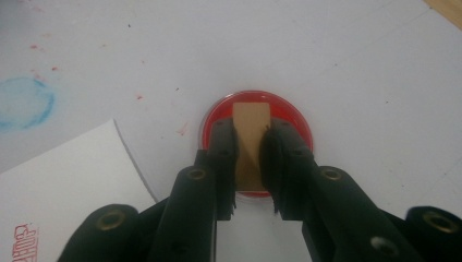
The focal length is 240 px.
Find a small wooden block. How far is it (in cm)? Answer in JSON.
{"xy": [251, 112], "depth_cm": 10.4}
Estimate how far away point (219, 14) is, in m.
0.223
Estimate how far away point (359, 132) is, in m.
0.187
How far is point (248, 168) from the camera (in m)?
0.098
